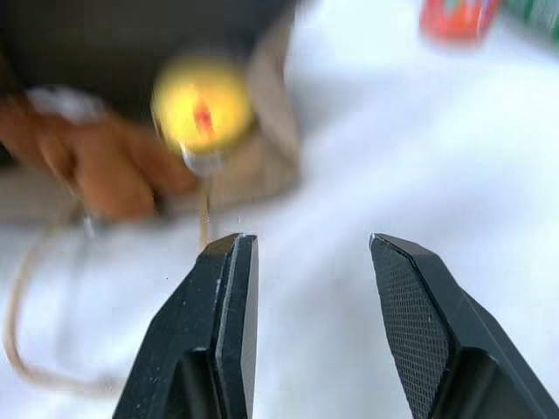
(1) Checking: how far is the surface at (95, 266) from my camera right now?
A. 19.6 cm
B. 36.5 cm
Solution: A
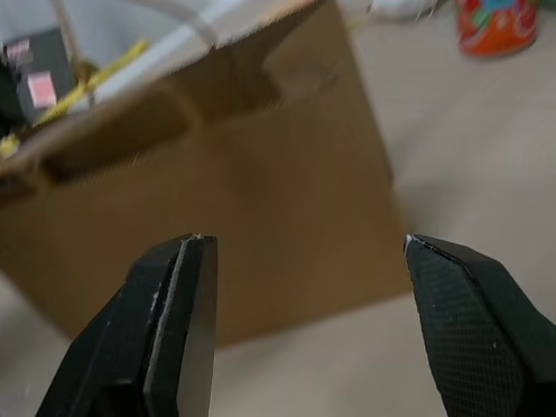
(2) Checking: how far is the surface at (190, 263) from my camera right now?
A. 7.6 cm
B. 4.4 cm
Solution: A
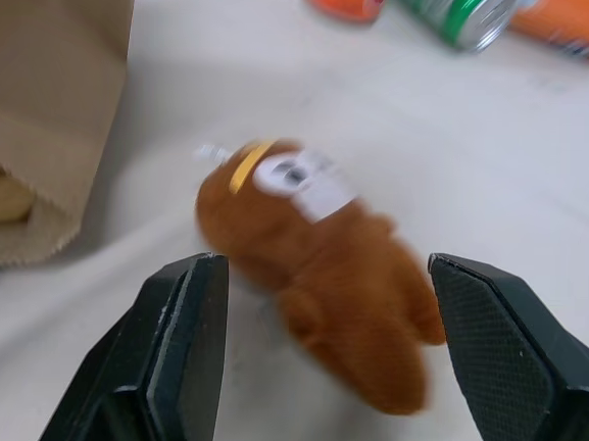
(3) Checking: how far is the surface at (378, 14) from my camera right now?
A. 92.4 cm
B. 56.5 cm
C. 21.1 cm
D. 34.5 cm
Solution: D
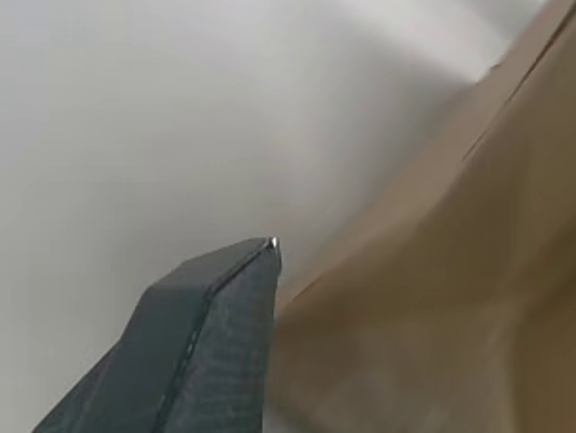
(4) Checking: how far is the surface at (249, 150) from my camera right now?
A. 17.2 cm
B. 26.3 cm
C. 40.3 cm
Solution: B
